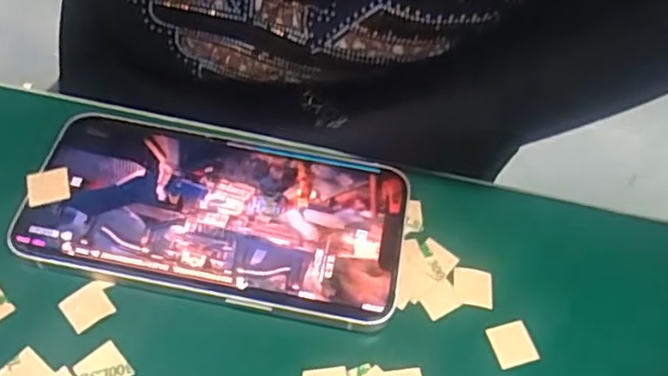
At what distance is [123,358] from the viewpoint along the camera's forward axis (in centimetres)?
22.0

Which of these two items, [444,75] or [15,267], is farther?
[444,75]

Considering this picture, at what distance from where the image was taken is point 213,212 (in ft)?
0.815

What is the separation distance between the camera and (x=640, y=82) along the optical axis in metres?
0.211

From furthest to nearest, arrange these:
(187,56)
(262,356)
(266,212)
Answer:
(187,56), (266,212), (262,356)

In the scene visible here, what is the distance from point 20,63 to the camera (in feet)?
4.543

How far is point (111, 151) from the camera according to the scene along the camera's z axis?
0.856ft

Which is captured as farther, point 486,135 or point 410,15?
point 486,135

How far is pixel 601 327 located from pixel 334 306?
0.342 ft

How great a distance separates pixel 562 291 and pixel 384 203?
0.077 metres

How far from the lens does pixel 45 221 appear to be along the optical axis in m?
0.239

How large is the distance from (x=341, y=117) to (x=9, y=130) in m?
0.144

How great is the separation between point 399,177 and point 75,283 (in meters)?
0.131

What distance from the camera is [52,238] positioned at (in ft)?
0.772

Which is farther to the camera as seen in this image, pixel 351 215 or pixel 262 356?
pixel 351 215

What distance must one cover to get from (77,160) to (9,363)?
82mm

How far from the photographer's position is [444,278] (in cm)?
25.2

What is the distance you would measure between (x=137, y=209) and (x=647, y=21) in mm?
188

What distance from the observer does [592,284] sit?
0.258 meters

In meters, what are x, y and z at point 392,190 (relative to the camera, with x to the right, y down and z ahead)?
(0.023, 0.001, 0.261)

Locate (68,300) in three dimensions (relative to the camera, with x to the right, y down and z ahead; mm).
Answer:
(-96, 41, 230)

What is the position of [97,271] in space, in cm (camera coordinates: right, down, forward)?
(-8.7, 3.1, 23.4)

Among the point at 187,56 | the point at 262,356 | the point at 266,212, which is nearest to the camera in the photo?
the point at 262,356
